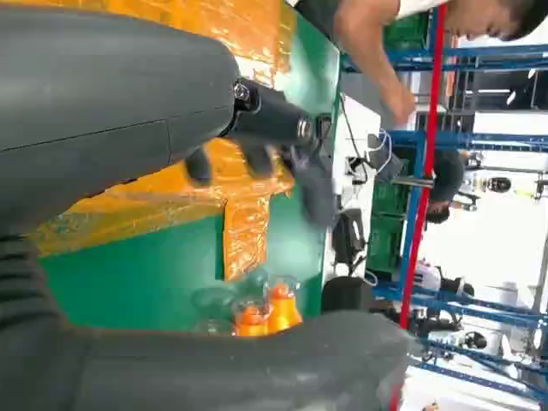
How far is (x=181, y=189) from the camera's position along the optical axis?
0.430m

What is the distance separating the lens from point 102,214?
0.339m

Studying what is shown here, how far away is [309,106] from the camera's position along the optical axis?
0.762 metres

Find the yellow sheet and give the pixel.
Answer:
(170, 197)

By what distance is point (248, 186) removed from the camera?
0.556m

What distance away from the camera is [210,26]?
465 mm
